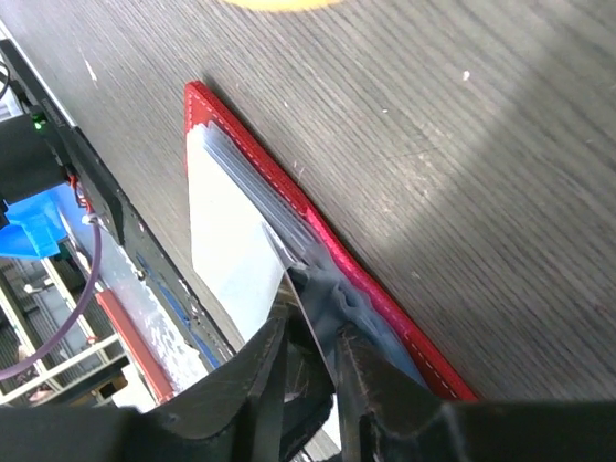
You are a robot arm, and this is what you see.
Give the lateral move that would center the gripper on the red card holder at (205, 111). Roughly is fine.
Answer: Left: 3 cm.
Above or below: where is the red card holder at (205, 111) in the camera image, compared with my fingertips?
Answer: Above.
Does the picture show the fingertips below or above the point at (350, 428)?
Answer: Above.
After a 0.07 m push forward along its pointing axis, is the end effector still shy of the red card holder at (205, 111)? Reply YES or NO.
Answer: NO.
